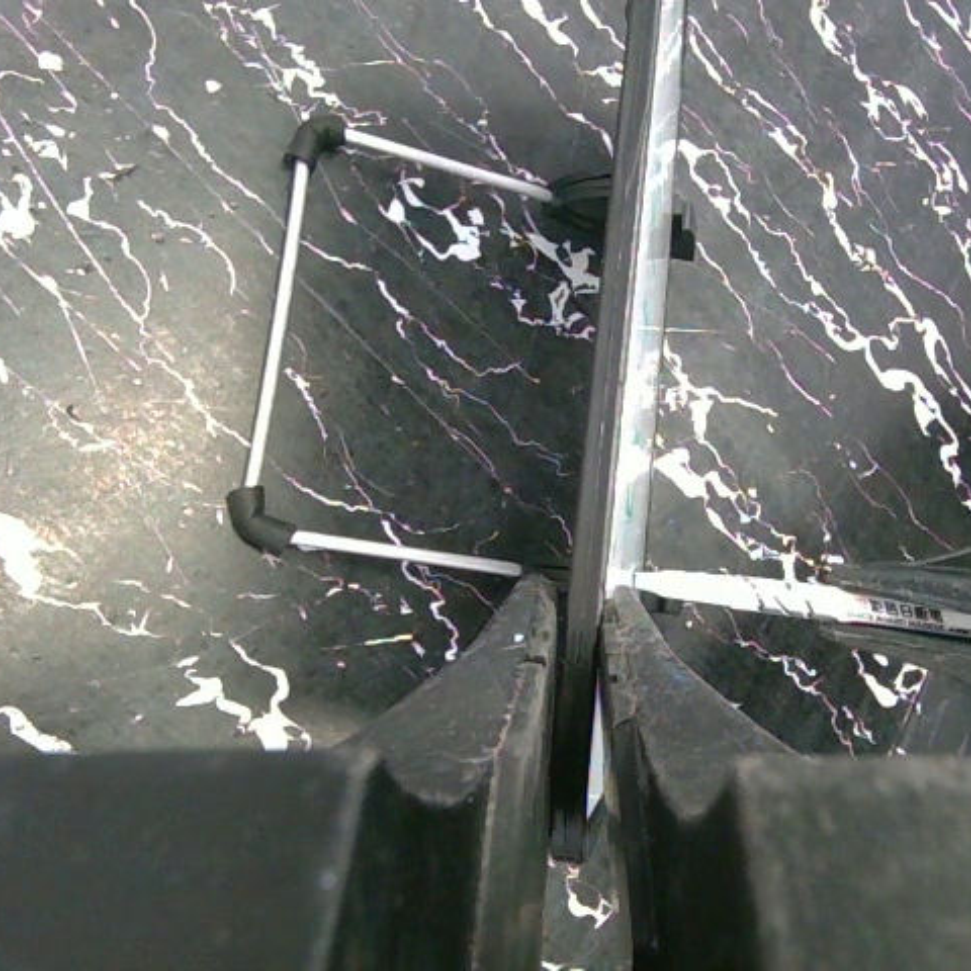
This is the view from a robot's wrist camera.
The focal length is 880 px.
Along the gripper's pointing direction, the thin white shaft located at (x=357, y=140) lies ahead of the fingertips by 9 in.
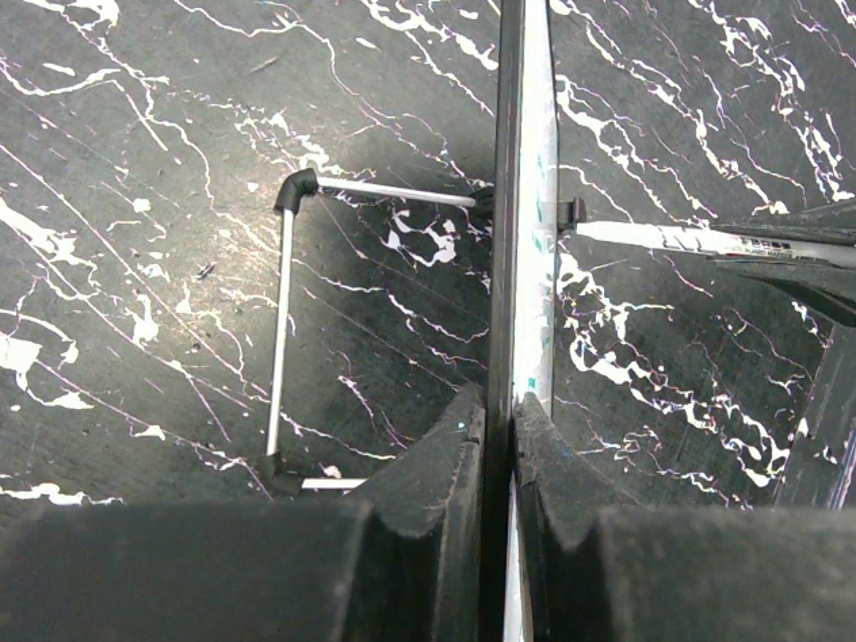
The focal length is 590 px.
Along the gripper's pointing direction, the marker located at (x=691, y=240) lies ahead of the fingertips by 4 in.
